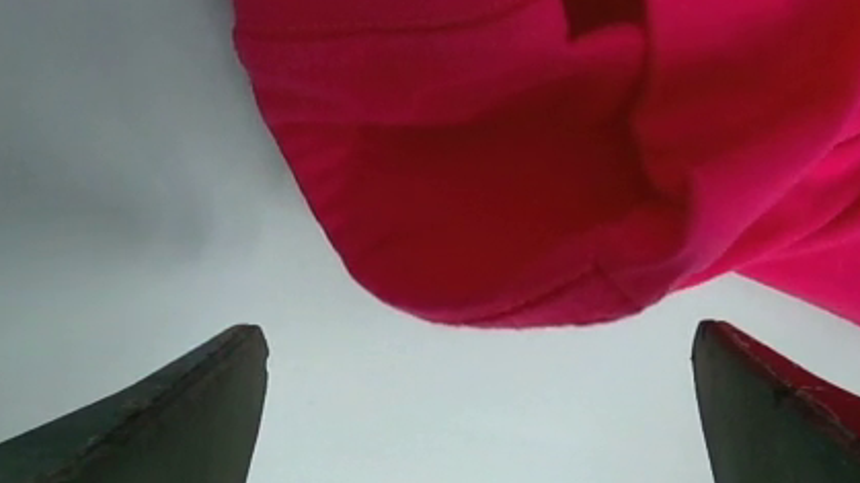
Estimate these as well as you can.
Operator: Along the tool's pointing axis, how far past the tip is the cloth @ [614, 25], in cm?
Robot: ~4.4cm
Operator: So if I just push forward from here, do I pass within 3cm of the cloth? Yes or no?
Robot: no
